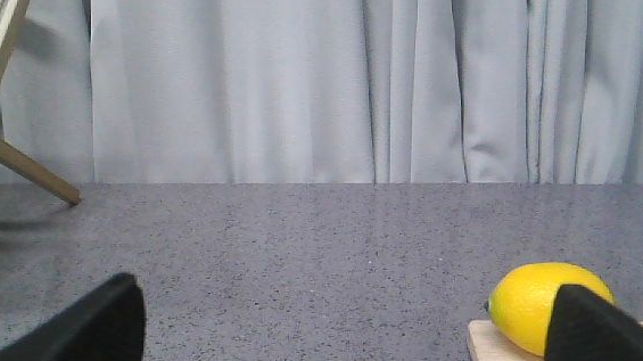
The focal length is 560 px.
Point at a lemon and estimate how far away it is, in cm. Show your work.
Location: (521, 301)
Edge pixels: (501, 331), (587, 269)
Span in the image = sqrt((587 - 501)**2 + (331 - 269)**2) = 106 px
True span ~ 7.6 cm
Distance from the camera = focal length * true span / span in the image = 560 * 7.6 / 106 = 40.2 cm
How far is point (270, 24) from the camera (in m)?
0.70
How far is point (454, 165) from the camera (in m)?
0.76
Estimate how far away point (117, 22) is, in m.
0.68
